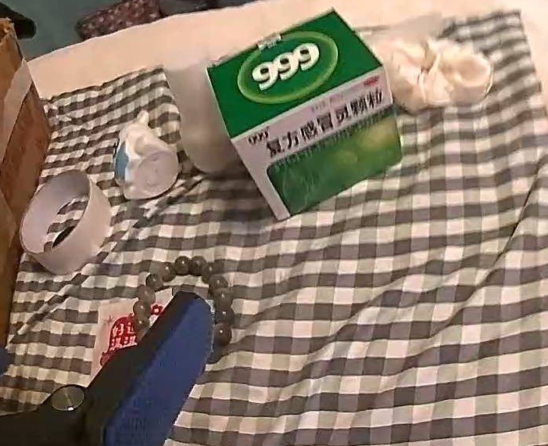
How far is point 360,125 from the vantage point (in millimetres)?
257

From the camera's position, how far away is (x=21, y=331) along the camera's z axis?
0.331 metres

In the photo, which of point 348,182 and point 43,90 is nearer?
point 348,182

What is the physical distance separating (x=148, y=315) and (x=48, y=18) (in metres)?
1.636

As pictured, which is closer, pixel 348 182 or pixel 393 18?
pixel 348 182

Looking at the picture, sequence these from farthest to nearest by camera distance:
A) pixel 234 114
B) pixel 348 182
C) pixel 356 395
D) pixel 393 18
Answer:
1. pixel 393 18
2. pixel 348 182
3. pixel 234 114
4. pixel 356 395

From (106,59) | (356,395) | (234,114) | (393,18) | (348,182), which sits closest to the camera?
(356,395)

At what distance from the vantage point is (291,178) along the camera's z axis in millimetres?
273

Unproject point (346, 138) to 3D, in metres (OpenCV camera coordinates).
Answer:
(0.040, -0.047, 0.261)

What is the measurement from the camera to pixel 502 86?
0.283m

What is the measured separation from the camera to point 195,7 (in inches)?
75.86

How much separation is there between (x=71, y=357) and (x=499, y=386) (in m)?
0.263

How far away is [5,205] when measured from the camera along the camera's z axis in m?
0.353

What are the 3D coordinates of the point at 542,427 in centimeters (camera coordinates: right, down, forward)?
(10.9, 9.3, 17.2)

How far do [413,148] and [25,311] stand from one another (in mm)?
318

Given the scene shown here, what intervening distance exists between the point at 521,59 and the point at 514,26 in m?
0.042

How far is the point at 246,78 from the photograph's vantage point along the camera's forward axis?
10.43 inches

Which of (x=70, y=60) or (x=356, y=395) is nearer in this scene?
(x=356, y=395)

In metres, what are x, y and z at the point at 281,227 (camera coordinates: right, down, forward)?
(0.005, 0.003, 0.297)

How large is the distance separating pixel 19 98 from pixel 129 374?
387 mm

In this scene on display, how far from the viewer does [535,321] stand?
0.198 metres

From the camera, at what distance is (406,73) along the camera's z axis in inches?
11.33

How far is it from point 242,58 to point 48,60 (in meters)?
0.483
